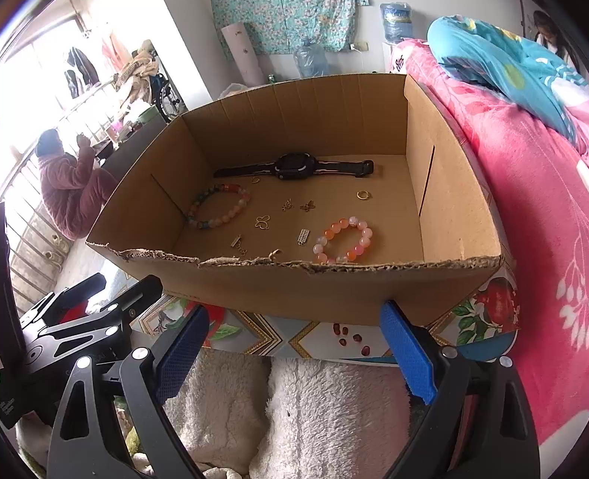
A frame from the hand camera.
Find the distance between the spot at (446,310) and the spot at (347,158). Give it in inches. About 8.7 in apart.
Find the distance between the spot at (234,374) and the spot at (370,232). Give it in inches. About 8.2 in apart.
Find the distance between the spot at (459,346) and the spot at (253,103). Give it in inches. About 12.8 in apart.
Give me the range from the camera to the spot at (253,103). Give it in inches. Its depth is about 9.4 in.
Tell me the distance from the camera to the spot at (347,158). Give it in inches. Around 10.9 in.
